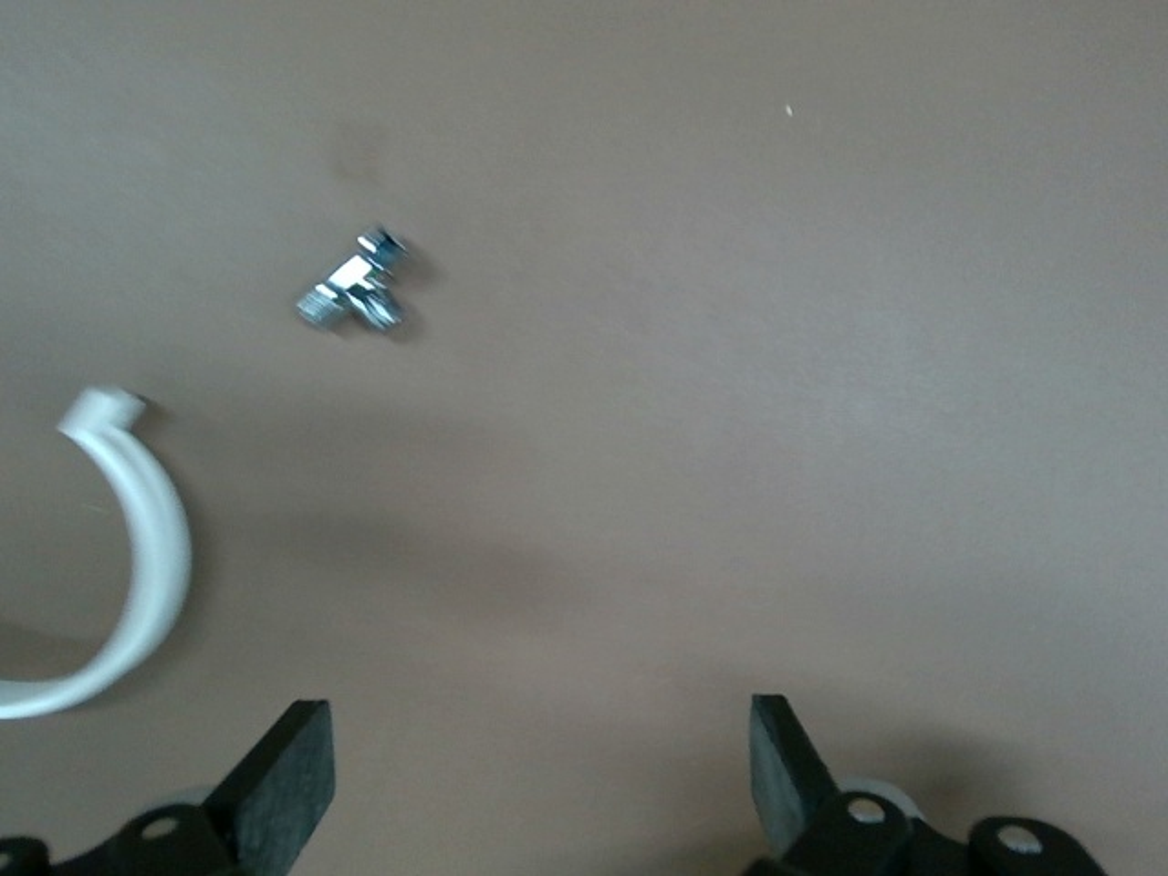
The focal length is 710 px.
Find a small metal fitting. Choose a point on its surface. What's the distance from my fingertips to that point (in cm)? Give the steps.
Where the fingertips would meet: pixel (545, 713), depth: about 16.4 cm
Small metal fitting: pixel (354, 291), depth: about 34.4 cm
Forward = object depth - fingertip depth = 34.4 - 16.4 = 18.0 cm
Right of the fingertips: about -10.4 cm
Down from the fingertips: about -13.8 cm
Straight-line distance = sqrt(forward^2 + right^2 + down^2) = sqrt(18.0^2 + (-10.4)^2 + (-13.8)^2) = 25.0 cm
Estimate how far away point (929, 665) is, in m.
0.40
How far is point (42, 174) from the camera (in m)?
0.34
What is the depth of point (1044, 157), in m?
0.37
